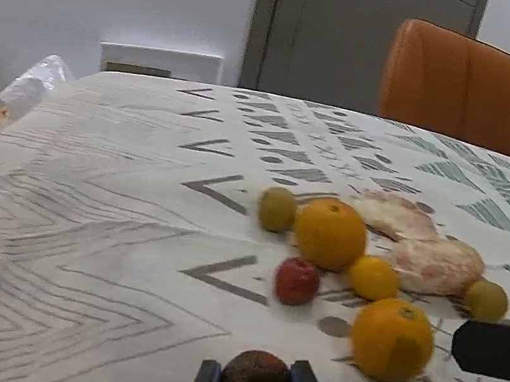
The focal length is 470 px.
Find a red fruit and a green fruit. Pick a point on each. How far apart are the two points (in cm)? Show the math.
Red fruit: at (296, 281), depth ≈ 22.9 cm
Green fruit: at (487, 301), depth ≈ 24.9 cm
Offset in the image plane ≈ 11.4 cm
Depth offset = 24.9 - 22.9 = 2.0 cm
Total distance = √(offset in the image plane² + depth offset²) = √(11.4² + 2.0²) = 11.6 cm
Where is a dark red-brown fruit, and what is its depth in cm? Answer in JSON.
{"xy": [254, 379], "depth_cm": 13.9}
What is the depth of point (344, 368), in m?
0.203
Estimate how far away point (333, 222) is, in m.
0.254
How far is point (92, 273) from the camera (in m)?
0.216
